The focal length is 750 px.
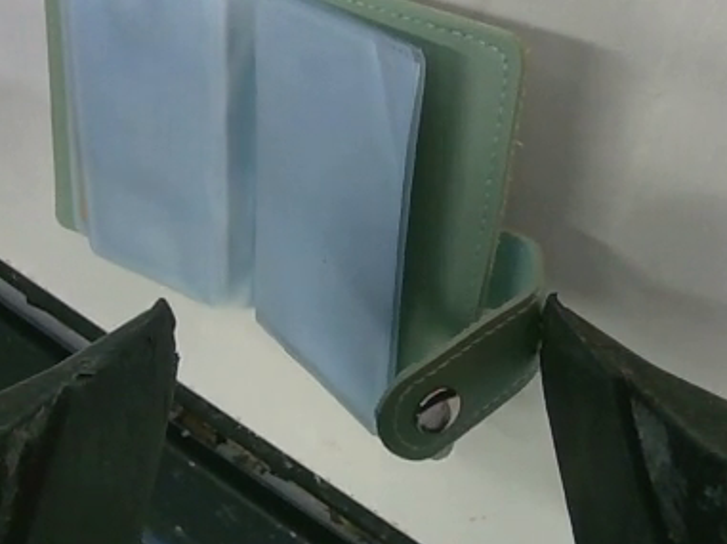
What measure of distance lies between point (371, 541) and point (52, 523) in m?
0.177

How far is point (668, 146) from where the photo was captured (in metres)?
0.147

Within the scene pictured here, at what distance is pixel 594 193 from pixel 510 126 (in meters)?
0.030

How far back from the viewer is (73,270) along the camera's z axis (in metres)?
0.275

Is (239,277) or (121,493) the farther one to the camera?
(239,277)

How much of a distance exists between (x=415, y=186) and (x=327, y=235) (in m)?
0.030

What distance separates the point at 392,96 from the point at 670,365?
0.087 metres

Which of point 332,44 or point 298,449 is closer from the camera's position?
point 332,44

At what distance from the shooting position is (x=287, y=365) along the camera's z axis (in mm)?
235

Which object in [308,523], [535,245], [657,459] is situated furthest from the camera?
[308,523]

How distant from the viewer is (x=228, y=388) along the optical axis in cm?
25.6

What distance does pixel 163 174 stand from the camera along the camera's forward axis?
0.208 m

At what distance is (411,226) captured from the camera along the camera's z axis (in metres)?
0.156

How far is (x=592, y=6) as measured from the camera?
5.65 inches

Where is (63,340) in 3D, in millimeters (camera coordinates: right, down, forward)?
(-123, 28, 313)

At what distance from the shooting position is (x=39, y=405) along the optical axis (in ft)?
0.322

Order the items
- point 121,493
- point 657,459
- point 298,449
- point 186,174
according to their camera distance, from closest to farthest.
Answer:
1. point 657,459
2. point 121,493
3. point 186,174
4. point 298,449

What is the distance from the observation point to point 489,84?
0.140 metres

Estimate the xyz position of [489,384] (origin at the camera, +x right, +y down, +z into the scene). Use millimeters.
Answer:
(24, 21, 144)

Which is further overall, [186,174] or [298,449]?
[298,449]

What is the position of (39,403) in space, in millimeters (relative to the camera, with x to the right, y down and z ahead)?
(-42, 17, 99)

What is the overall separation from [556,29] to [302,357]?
0.103 metres
